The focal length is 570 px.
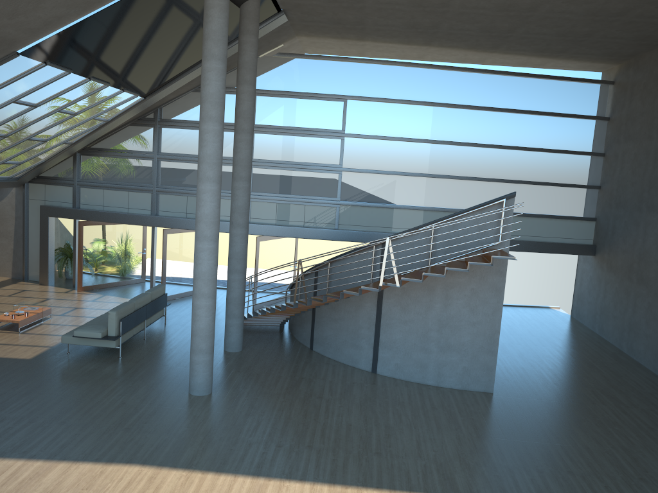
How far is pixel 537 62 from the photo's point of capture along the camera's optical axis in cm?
1556

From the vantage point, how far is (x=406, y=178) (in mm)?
15182

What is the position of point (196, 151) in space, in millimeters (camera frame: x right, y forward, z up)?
(-3540, 15202, 2528)

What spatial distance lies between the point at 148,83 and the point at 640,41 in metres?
11.0

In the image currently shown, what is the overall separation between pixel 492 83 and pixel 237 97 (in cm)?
750

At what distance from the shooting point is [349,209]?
15201mm

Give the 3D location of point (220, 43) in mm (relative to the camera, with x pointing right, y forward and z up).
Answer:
(-1635, 8607, 3062)

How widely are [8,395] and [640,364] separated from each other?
1248 cm

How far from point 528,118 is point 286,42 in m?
6.74

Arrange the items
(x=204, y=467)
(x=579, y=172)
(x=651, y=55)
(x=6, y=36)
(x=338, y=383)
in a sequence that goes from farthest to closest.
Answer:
(x=579, y=172), (x=651, y=55), (x=338, y=383), (x=6, y=36), (x=204, y=467)

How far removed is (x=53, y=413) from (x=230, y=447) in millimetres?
2780

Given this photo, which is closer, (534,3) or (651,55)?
(534,3)

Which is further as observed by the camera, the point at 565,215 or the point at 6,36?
the point at 565,215

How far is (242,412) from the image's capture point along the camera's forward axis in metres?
8.77

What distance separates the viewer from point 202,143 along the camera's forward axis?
28.8ft

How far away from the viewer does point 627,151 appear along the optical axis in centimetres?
1424

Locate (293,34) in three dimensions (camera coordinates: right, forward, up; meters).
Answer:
(-0.89, 14.23, 5.29)

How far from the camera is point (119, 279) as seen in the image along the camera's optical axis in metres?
16.8

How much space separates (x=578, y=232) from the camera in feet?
52.1

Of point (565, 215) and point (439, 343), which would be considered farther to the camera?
point (565, 215)

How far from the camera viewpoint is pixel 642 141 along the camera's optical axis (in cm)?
1351

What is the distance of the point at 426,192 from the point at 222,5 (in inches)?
325

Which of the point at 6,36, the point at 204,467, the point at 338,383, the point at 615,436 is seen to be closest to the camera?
the point at 204,467
